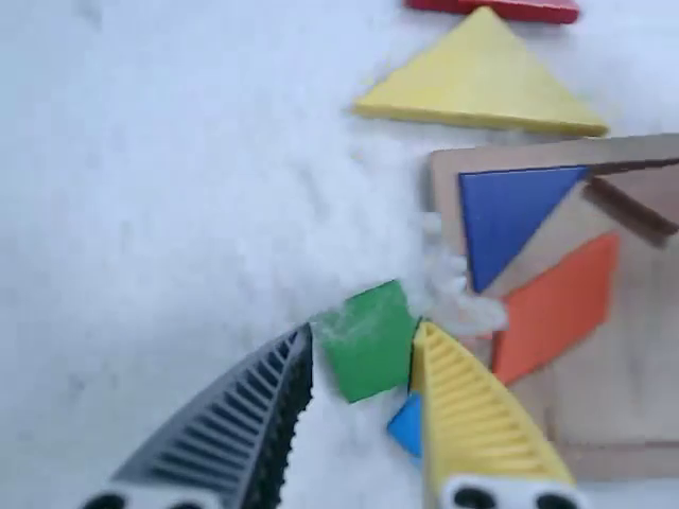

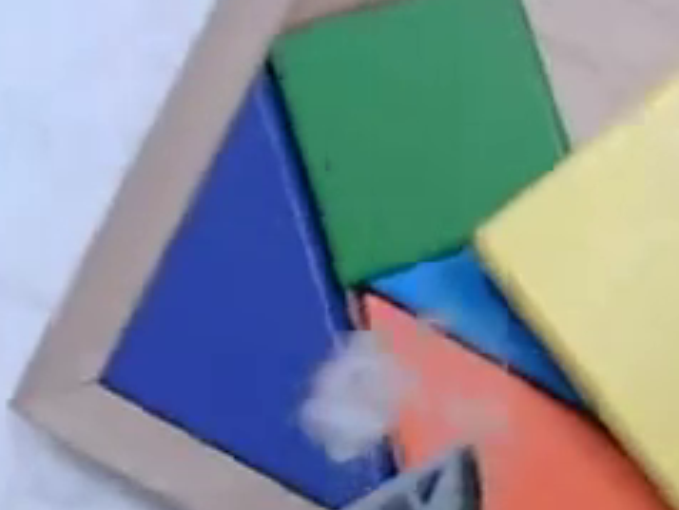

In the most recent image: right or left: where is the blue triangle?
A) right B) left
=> B)
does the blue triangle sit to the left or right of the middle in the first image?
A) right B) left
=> A)
